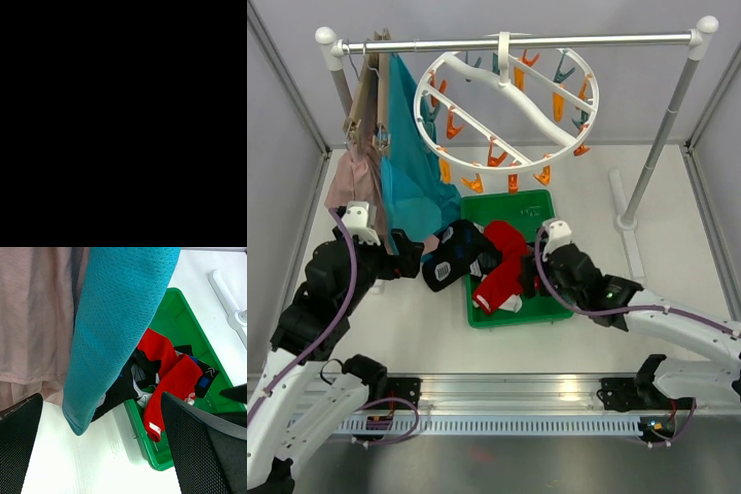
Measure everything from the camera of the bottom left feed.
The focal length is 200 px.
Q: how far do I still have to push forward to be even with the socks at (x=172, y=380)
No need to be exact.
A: 7 in
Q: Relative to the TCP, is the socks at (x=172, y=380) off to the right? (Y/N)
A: Y
